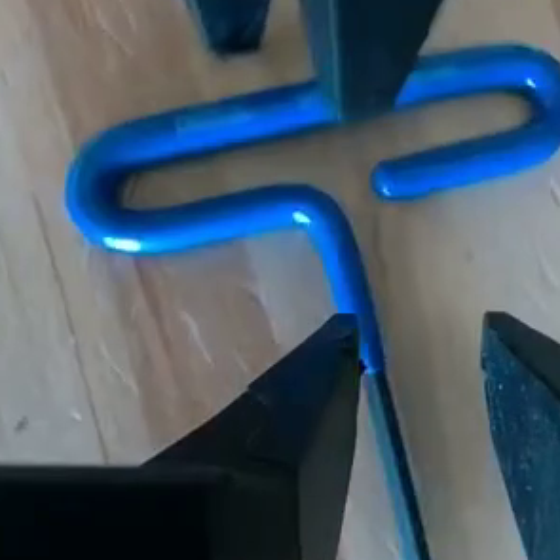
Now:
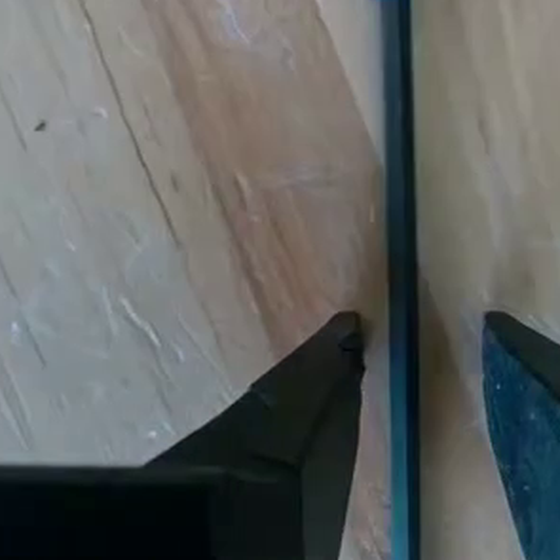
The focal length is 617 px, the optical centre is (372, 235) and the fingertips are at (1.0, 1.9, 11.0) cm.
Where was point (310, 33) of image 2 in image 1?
[261, 347]
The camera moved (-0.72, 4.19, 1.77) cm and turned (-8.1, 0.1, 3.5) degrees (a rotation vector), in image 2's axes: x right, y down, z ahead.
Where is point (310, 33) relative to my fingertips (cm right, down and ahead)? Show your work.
Same point in image 1: (261, 347)
Lens distortion: small
With the camera's turn undone = (261, 347) rotated by (8.1, -0.1, -3.5) degrees = (266, 265)
Parallax in y = 265 - 33 = 232 px
Pixels from centre = 265 - 235 = 30 px
Depth = (focal length · move down - pixels from centre · move ahead) / parallax = (617 · 4.19 - 30 · 1.77) / 232 = (2585.23 - 53.1) / 232 = 2532.13 / 232 = 10.9 cm
Right of the camera = (x - centre x) · depth / focal length = (310 - 372) · 10.9 / 617 = -1.1 cm
Down from the camera = (y - centre y) · depth / focal length = (33 - 235) · 10.9 / 617 = -3.6 cm
From the fingertips = (right, down, depth) - fingertips = (-1.1, -3.6, 10.9) - (1.0, 1.9, 11.0) = (-2.1, -5.5, -0.1) cm
If I closed now, would that point be between the fingertips? no
